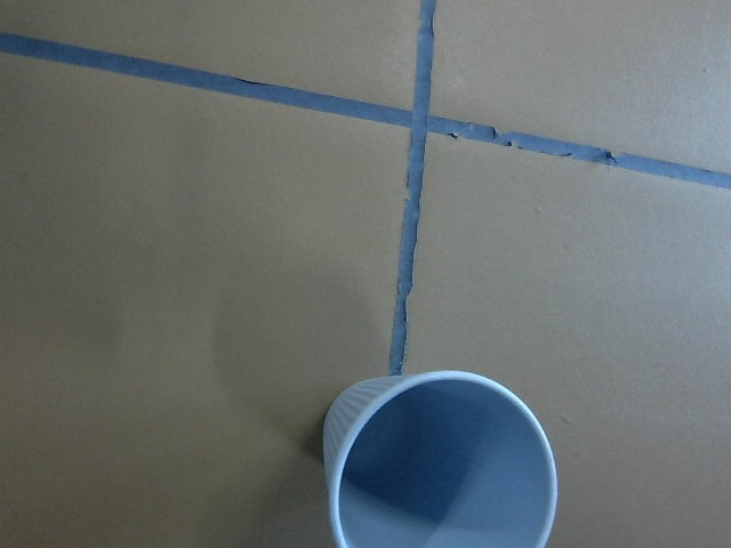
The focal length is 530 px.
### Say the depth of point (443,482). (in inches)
10.0 in

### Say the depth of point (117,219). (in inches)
10.5 in

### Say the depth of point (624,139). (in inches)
13.4 in

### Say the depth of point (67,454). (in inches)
10.0 in

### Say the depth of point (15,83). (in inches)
10.3 in

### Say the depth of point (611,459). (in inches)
12.6 in

